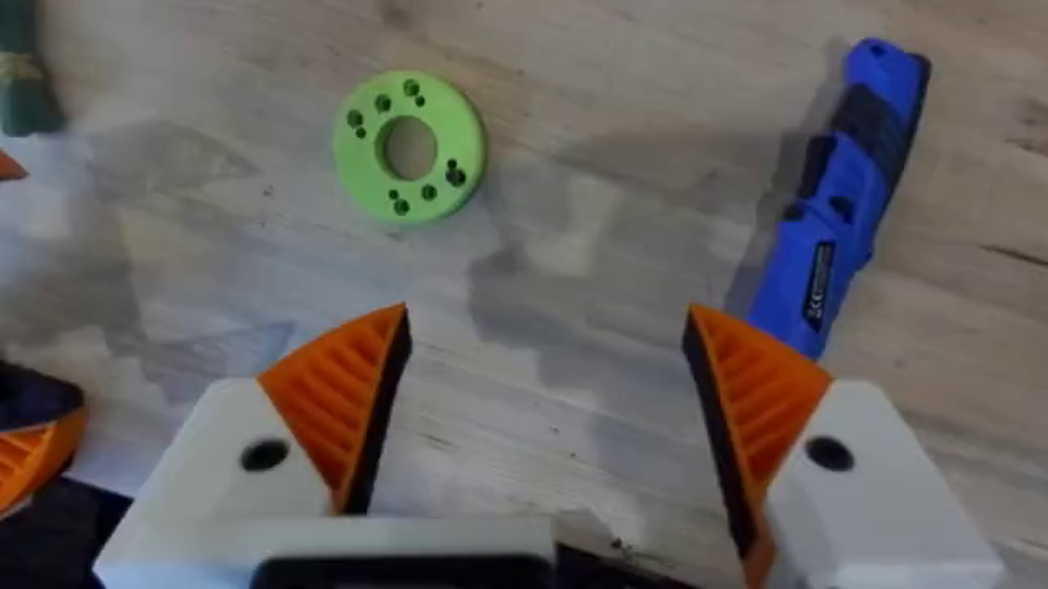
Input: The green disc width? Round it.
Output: 9 cm
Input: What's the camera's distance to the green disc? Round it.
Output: 37 cm
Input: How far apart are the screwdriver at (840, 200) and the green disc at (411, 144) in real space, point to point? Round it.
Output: 25 cm
